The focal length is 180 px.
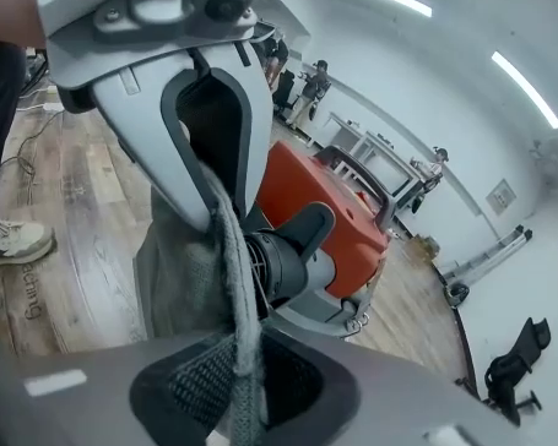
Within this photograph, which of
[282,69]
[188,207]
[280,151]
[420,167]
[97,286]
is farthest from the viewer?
[282,69]

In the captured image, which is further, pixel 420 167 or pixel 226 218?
pixel 420 167

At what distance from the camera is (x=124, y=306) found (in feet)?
1.023

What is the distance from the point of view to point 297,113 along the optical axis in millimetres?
3863

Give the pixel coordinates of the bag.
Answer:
(247,348)

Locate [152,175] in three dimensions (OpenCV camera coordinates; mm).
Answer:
(-62, -24, 78)

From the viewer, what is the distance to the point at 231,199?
11.1 cm

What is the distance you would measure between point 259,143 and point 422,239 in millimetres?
4008

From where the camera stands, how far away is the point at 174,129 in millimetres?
78

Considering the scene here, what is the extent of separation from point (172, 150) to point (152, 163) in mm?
12

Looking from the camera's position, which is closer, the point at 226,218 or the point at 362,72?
the point at 226,218

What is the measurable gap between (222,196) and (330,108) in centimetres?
454.4

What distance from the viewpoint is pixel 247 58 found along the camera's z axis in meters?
0.089

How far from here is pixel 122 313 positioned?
30.0 centimetres

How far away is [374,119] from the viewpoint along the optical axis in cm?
336.8

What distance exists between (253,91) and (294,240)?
0.108 metres

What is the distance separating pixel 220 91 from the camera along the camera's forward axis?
0.091m

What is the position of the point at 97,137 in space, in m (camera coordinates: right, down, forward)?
(-0.785, -0.393, 0.553)

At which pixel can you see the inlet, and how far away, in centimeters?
[282, 259], 13.4 centimeters
